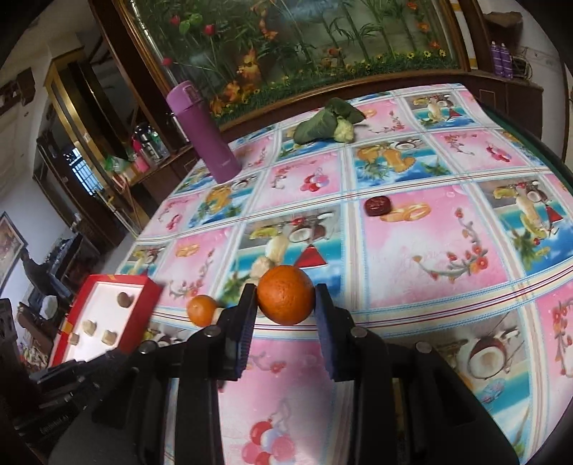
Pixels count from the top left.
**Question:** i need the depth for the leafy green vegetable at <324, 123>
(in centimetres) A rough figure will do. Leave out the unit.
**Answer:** 35

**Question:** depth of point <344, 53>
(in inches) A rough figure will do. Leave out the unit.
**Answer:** 34

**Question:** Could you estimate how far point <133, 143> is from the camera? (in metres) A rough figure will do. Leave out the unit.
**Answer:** 1.55

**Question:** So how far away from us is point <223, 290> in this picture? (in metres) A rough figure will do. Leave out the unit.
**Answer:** 0.22

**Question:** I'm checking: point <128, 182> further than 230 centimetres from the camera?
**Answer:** no

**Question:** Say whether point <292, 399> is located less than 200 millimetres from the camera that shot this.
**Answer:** yes

